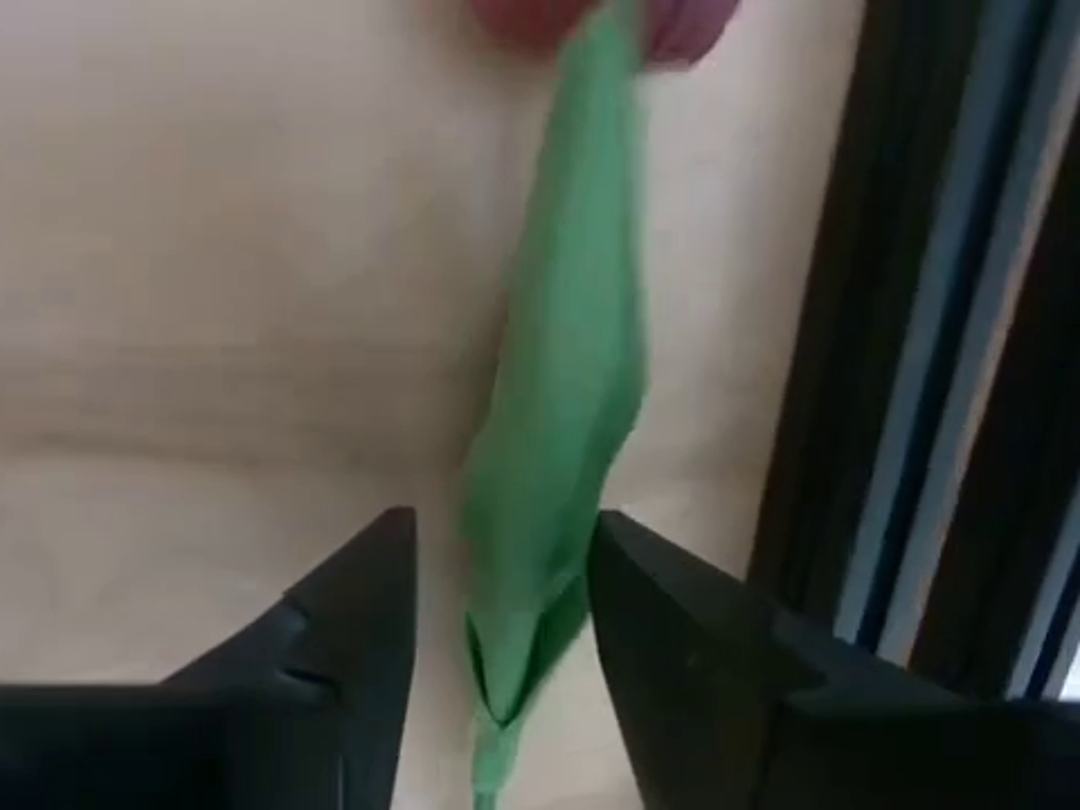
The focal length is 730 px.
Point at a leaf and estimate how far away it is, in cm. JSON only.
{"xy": [538, 561], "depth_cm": 9.8}
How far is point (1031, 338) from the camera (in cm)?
13.9
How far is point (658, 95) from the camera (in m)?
0.107
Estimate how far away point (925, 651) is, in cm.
15.9
